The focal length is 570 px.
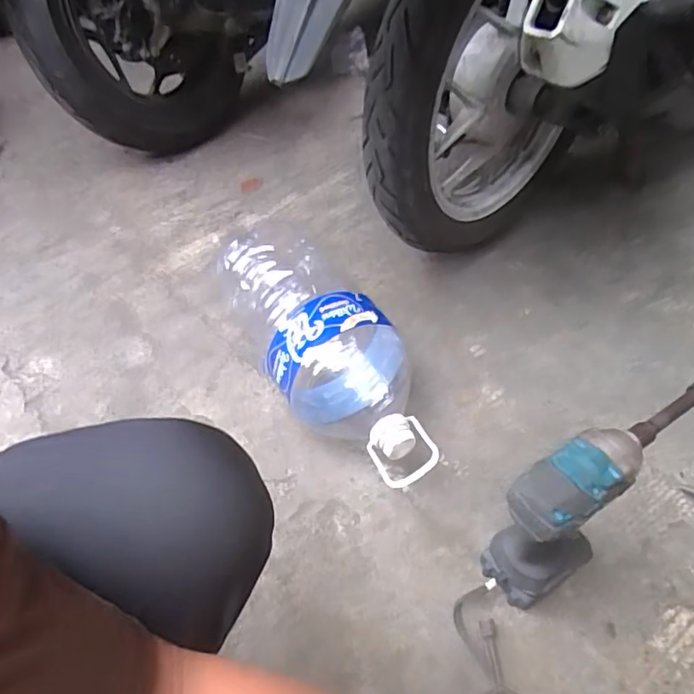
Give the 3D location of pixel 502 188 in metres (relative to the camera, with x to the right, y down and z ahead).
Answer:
(0.263, -0.261, 1.017)

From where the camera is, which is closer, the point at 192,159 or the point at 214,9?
the point at 214,9

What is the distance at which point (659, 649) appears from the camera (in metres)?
0.594

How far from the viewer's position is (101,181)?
1278mm

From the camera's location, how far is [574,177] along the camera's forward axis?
1194mm

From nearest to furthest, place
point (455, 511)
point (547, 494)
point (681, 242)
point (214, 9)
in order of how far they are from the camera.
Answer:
point (547, 494) < point (455, 511) < point (681, 242) < point (214, 9)

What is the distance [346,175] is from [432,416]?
0.654 m

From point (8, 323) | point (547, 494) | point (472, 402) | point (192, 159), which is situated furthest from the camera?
point (192, 159)

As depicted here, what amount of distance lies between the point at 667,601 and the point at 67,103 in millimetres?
1299

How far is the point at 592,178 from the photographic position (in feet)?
3.903

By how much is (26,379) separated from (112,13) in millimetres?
688

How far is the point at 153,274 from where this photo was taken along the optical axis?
1.046m

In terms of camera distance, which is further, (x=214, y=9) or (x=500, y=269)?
(x=214, y=9)

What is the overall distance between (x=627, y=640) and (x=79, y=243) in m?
1.102

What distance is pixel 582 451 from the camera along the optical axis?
1.634 feet

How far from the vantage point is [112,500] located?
0.977 feet

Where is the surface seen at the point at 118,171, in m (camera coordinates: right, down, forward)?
(-0.506, -0.374, 1.298)

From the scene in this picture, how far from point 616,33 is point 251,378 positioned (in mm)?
603

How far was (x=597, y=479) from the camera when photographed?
0.480 metres

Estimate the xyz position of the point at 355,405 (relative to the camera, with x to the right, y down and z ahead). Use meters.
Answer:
(0.010, 0.089, 0.815)

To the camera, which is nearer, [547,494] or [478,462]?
[547,494]

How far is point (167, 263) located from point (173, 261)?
1.4cm

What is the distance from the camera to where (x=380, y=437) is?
0.678 m
